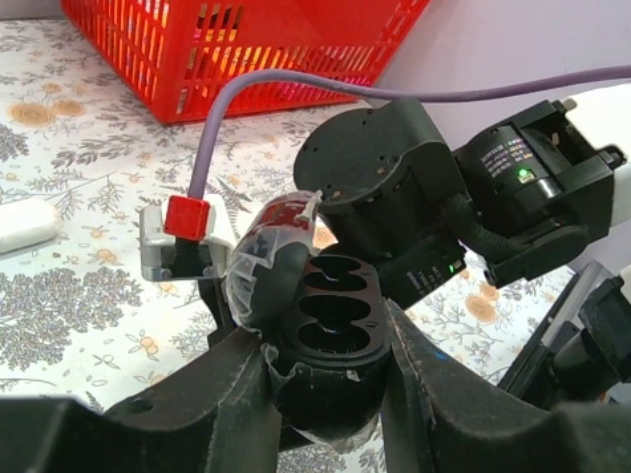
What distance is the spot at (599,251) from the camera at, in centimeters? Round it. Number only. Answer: 77
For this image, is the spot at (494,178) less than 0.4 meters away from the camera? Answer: Yep.
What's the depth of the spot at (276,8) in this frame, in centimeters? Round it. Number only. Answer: 57
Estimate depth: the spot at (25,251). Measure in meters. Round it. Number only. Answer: 0.43
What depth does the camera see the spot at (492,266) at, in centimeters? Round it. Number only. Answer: 27
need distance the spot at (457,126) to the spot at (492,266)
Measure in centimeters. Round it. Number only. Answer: 61
